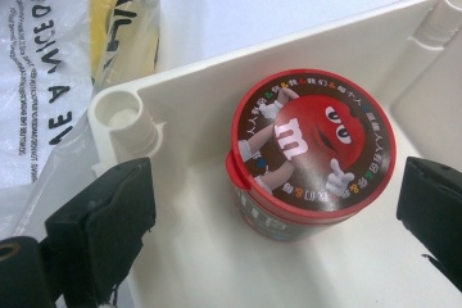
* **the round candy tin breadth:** 7 cm.
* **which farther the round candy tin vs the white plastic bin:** The white plastic bin.
